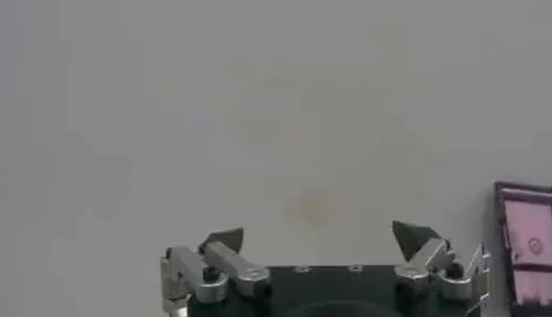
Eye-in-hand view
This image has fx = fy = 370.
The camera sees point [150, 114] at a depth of sixty-three centimetres.
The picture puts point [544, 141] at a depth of seventy-two centimetres.
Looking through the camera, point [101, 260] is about sixty-two centimetres away.
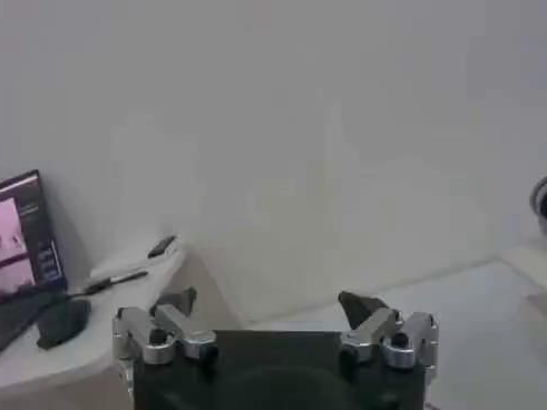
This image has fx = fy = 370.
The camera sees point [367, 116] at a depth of sixty-five centimetres.
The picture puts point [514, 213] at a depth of sixty-six centimetres.
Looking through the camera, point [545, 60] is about sixty centimetres away.
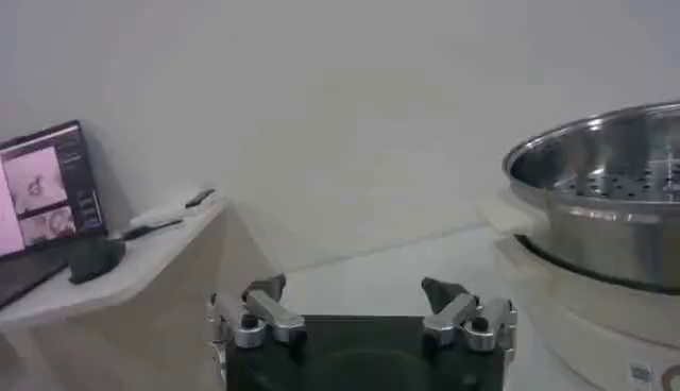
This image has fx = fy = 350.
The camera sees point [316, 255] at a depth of seventy-nine centimetres.
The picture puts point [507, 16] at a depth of sixty-one centimetres.
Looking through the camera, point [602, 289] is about twenty-nine centimetres away.
